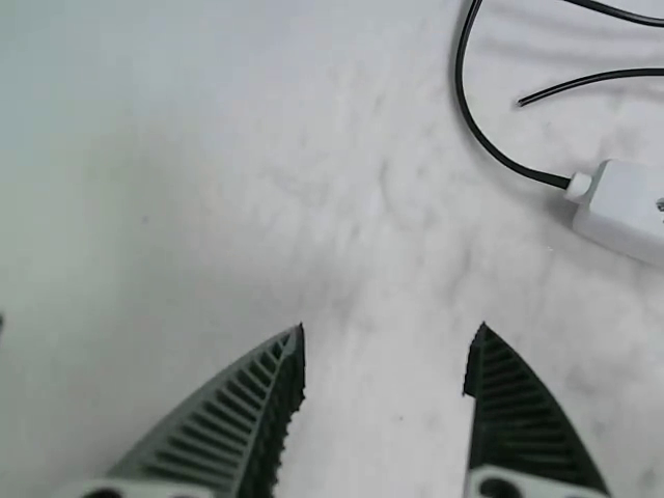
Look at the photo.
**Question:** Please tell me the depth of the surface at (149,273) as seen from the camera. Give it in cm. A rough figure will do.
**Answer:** roughly 18 centimeters

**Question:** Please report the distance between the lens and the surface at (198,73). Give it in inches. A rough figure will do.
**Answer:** roughly 8 inches

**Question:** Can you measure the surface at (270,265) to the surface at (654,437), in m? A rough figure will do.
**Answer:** roughly 0.14 meters

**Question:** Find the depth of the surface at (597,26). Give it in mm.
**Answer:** roughly 186 millimeters

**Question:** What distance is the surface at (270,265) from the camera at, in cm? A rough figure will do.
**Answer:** roughly 18 centimeters

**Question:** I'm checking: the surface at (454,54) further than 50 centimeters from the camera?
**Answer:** no

